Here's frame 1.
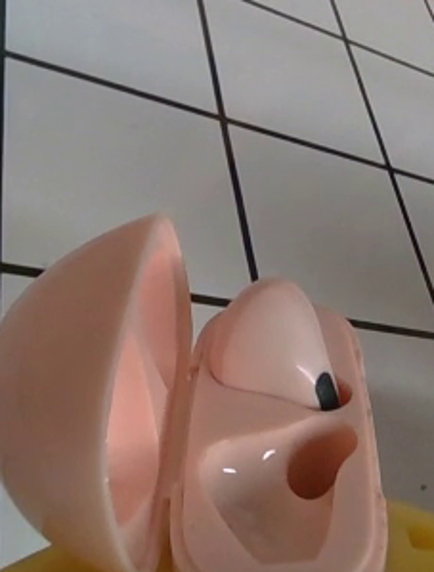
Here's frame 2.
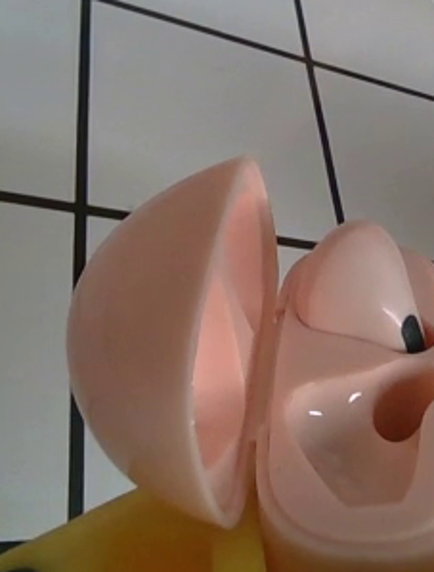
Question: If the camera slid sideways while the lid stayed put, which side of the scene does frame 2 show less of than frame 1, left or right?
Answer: Right

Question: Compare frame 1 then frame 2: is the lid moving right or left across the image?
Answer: Right

